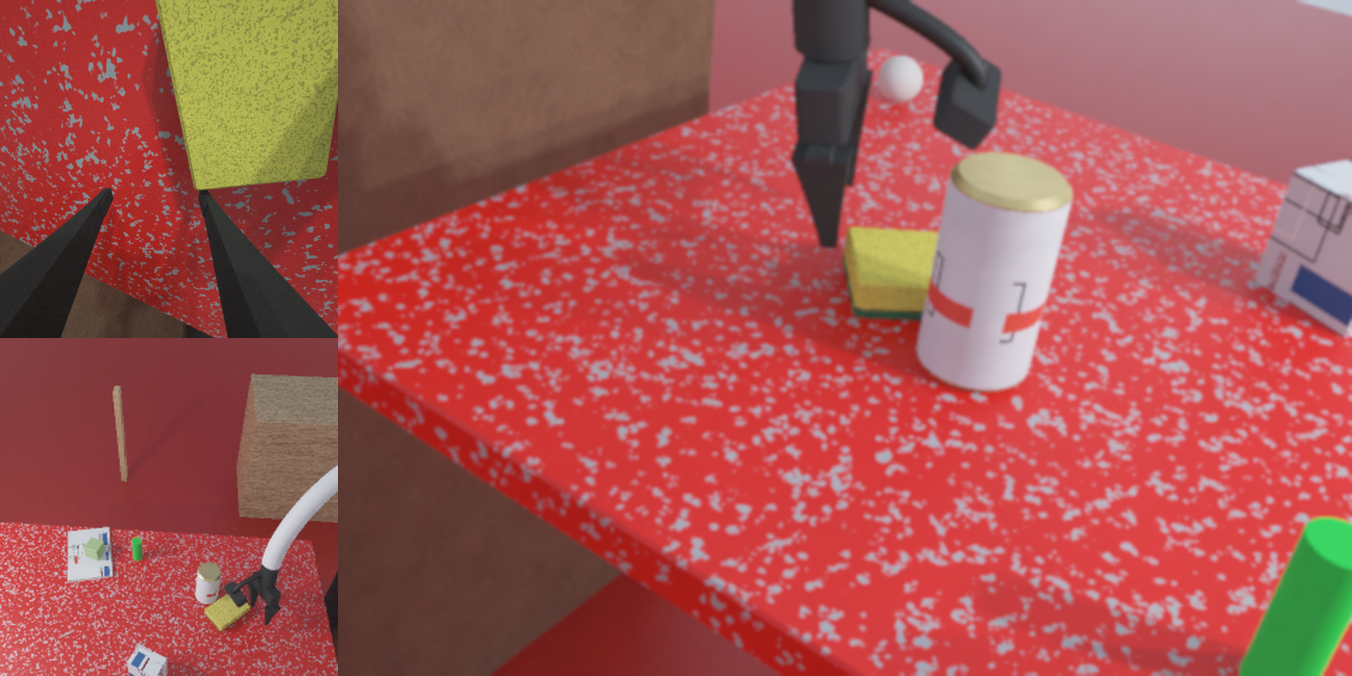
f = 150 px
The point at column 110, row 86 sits 10.9 centimetres from the camera.
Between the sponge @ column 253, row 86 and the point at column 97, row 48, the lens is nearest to the sponge @ column 253, row 86.
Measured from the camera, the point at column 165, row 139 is 11.7 centimetres away.
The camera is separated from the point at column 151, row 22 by 9.0 centimetres.
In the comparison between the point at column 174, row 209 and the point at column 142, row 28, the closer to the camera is the point at column 142, row 28.
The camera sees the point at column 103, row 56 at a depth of 10.2 centimetres.
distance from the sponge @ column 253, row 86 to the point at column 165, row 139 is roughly 6.4 centimetres
